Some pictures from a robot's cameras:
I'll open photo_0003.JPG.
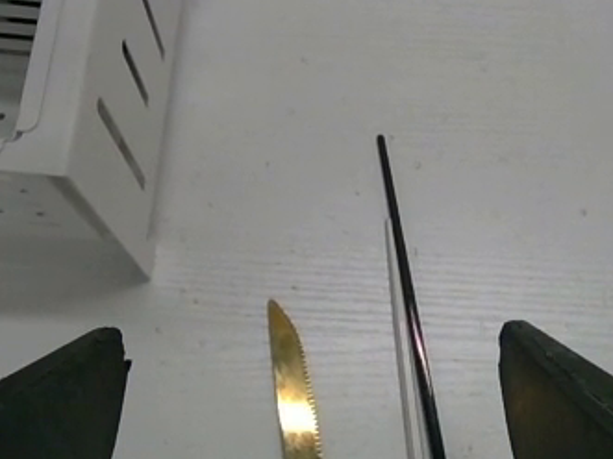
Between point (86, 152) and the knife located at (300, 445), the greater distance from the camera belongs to the knife located at (300, 445).
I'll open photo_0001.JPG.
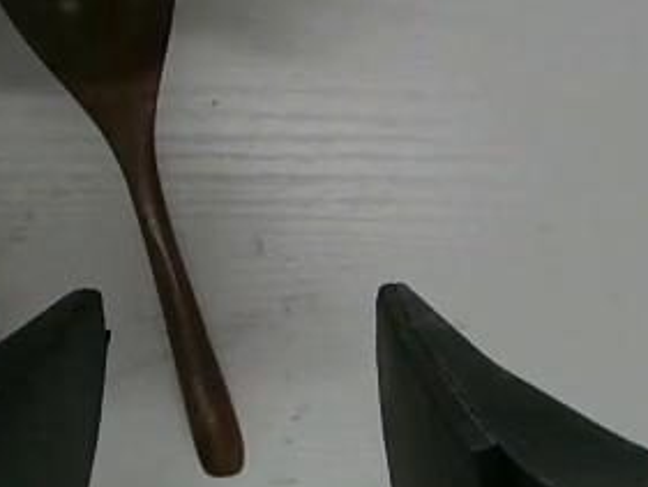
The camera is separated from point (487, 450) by 8.2 centimeters.
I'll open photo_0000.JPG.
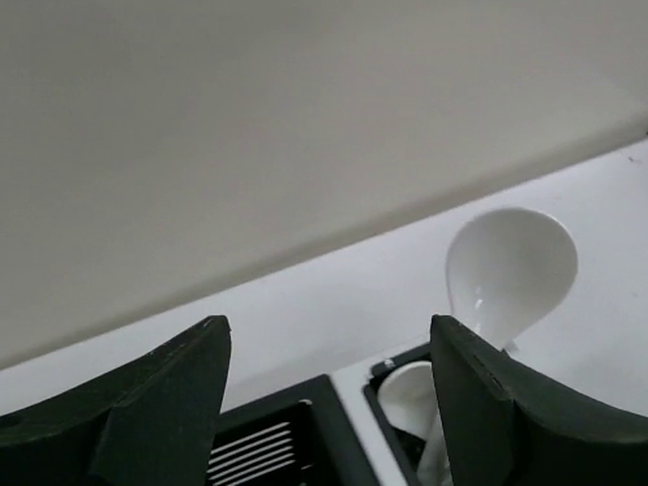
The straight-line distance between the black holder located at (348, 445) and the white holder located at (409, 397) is 4.7 centimeters.
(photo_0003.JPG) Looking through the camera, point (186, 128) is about 36.1 centimeters away.
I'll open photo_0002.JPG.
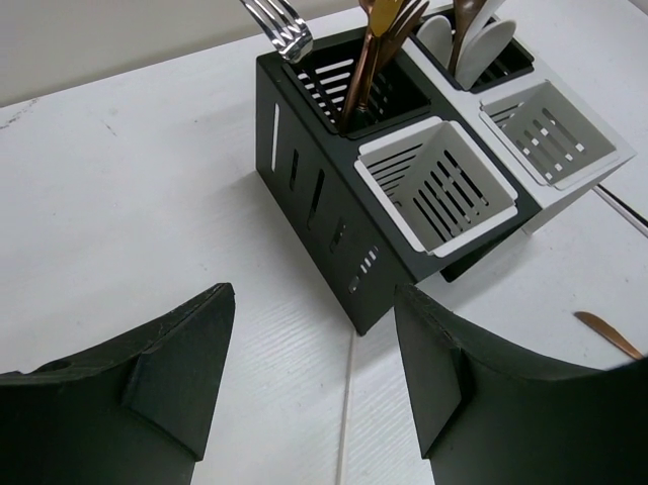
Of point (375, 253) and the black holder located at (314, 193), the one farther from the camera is the black holder located at (314, 193).
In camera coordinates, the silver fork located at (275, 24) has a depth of 25.9 centimeters.
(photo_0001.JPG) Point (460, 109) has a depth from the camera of 19.7 centimeters.
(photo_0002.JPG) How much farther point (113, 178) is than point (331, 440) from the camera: 6.3 centimeters.
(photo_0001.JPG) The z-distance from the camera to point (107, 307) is 20.7 centimeters.
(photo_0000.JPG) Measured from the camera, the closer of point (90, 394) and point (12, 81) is point (90, 394).
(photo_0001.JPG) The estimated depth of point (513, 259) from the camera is 22.2 centimeters.
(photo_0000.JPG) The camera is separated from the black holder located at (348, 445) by 25.1 centimeters.
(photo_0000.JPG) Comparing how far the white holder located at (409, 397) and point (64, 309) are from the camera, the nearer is the white holder located at (409, 397).
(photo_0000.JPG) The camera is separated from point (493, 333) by 27.6 centimeters.
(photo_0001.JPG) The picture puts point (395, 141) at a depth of 19.8 centimeters.
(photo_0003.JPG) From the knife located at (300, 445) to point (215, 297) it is 7.7 centimeters.
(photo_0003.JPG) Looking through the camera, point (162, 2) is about 31.9 centimeters away.
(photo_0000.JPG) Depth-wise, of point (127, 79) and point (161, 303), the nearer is point (127, 79).
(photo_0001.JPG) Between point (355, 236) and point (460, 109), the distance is 3.7 centimeters.
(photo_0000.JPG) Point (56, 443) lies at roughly 6.1 centimeters from the camera.
